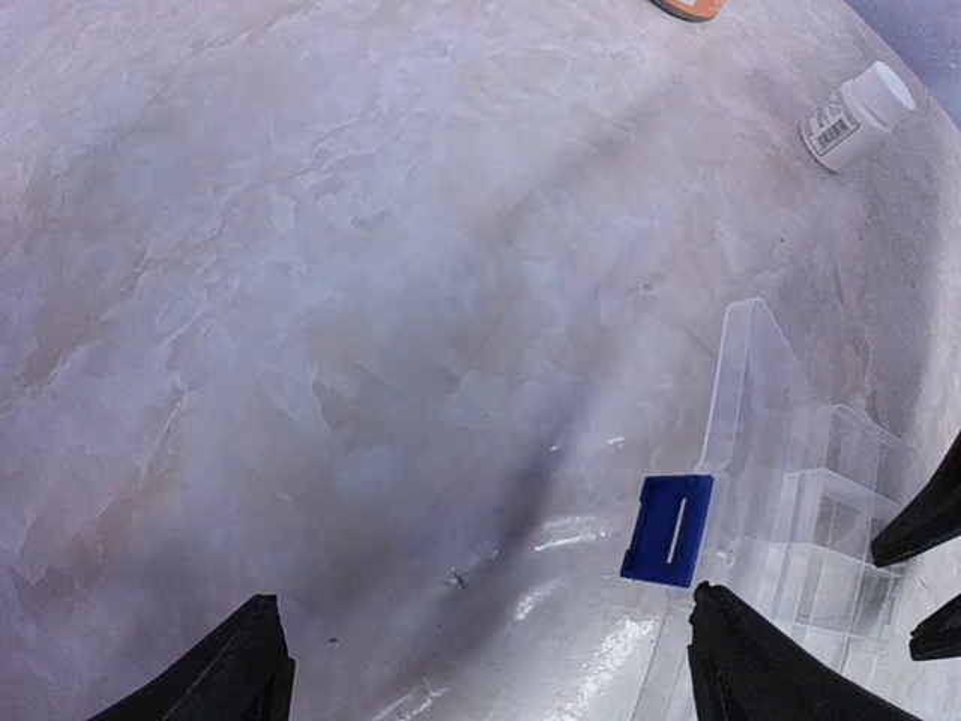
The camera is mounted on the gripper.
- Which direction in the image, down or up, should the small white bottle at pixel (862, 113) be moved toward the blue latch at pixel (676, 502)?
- Down
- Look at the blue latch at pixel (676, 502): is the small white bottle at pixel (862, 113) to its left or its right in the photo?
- Right
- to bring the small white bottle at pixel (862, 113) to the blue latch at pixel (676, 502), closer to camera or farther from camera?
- Closer
